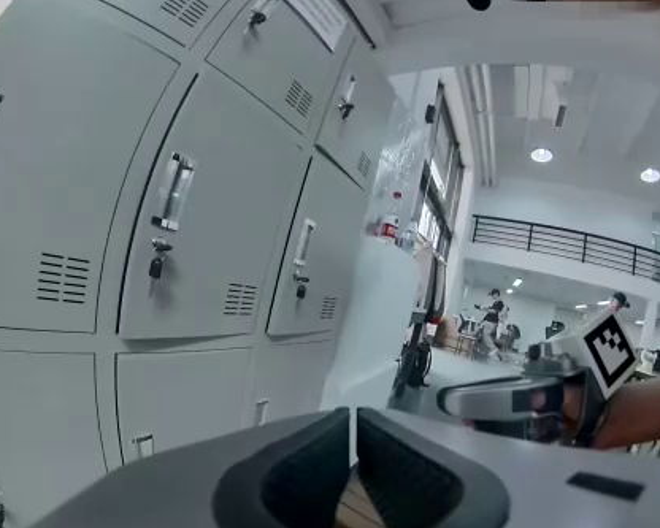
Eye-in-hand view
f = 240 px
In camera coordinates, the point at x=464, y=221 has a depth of 205.3 inches.
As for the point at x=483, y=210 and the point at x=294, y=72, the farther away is the point at x=483, y=210.
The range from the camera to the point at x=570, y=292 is 147.7 inches.
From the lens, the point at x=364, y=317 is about 29.7 inches away.
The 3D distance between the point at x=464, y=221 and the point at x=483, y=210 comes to 32.5 inches.
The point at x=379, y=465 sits 2.9 inches from the camera.
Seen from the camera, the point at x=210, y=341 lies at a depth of 16.1 inches.
